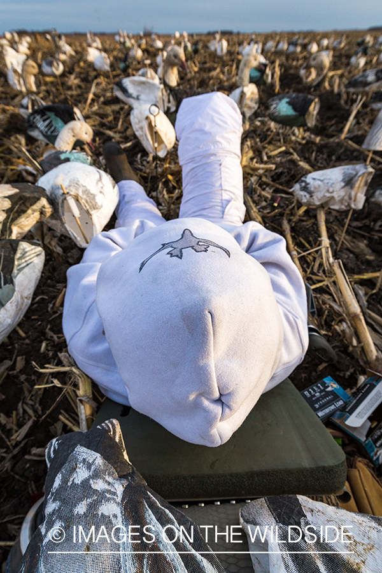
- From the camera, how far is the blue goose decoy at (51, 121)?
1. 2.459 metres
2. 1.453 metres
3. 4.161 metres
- 2
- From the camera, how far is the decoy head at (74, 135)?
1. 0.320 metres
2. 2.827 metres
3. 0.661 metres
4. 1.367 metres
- 4
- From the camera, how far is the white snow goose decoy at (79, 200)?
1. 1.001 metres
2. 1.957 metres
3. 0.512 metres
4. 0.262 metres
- 1
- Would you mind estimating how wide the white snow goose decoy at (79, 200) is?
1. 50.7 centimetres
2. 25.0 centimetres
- 2
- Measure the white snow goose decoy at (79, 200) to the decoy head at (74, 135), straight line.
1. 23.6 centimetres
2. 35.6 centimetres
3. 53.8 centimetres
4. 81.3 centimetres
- 3
